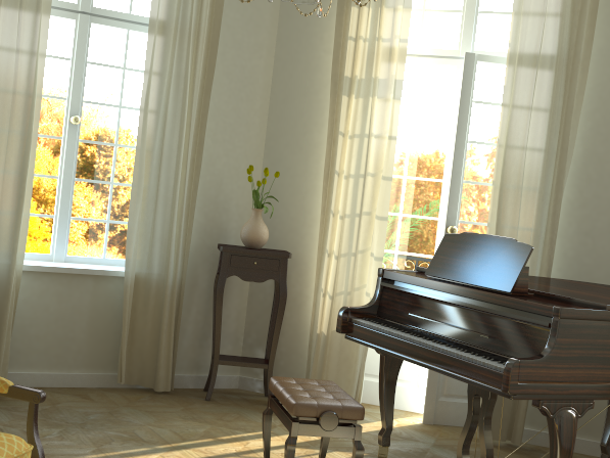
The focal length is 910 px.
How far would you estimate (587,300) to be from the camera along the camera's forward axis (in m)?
4.52

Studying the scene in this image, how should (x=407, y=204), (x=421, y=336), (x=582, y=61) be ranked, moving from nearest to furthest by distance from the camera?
(x=421, y=336) < (x=582, y=61) < (x=407, y=204)

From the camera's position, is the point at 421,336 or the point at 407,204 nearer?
the point at 421,336

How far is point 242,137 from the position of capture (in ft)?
22.6

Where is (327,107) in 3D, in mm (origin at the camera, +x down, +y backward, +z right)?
(-915, -6859, 167)

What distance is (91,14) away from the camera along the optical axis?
660cm

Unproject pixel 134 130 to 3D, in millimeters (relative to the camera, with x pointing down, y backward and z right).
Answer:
(-750, -6810, -1298)

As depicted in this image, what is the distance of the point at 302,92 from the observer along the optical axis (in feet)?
22.7

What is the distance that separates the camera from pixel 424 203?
275 inches

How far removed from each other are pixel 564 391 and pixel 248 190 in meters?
3.30

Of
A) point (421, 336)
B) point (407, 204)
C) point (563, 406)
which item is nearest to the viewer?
point (563, 406)

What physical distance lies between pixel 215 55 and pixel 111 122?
0.94 m

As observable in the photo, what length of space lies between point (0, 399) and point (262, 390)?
6.65 feet

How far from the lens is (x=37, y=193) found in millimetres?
6493

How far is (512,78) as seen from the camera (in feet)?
20.7

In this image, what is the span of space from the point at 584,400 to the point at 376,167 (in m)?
2.67

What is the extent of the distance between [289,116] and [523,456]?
2945mm

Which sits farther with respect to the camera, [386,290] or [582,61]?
[582,61]

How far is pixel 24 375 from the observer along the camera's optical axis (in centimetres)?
622

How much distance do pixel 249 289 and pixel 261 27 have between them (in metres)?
2.02

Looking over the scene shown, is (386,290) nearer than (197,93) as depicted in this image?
Yes

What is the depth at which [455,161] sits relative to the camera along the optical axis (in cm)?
658

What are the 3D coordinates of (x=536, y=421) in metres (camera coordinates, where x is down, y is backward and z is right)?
(1.34, -6.45, 1.60)
